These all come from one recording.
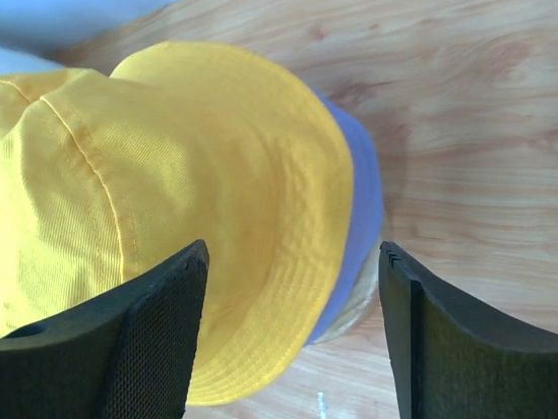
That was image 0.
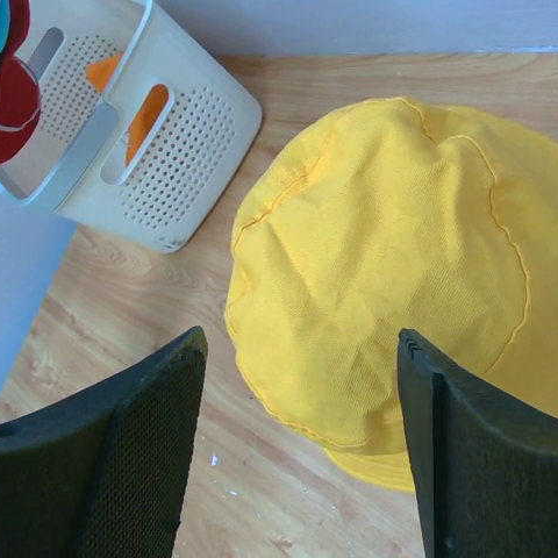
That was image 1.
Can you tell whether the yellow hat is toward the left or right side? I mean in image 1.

Right

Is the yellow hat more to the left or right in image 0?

Left

